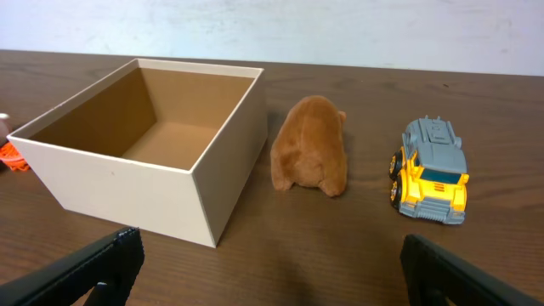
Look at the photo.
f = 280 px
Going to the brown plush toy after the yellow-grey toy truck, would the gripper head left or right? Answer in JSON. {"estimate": "left"}
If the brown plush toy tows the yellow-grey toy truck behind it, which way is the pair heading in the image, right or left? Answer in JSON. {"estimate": "left"}
